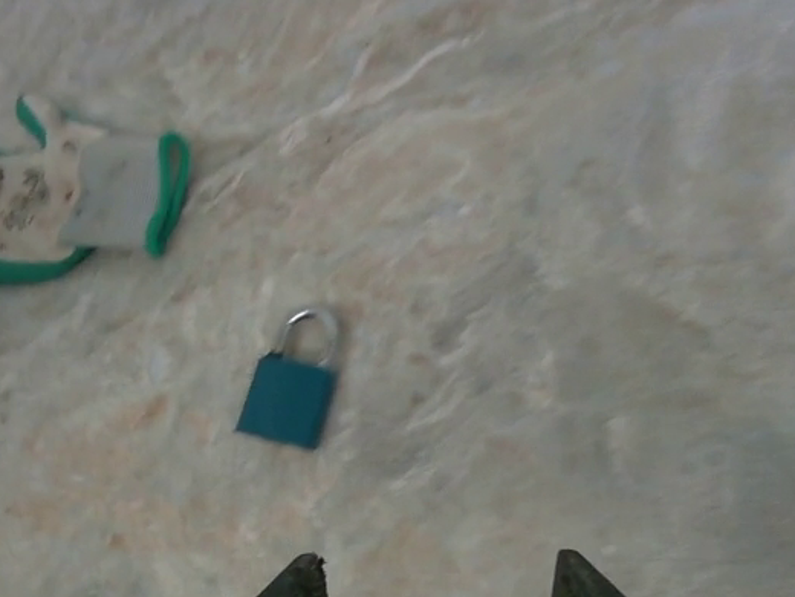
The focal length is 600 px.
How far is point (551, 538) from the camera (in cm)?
21.2
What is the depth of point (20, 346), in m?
0.33
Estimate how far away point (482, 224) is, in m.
0.26
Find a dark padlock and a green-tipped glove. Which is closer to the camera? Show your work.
Dark padlock: at (289, 397), depth: about 25.1 cm
Green-tipped glove: at (20, 215), depth: about 34.7 cm
Depths: 25.1 < 34.7
Answer: dark padlock
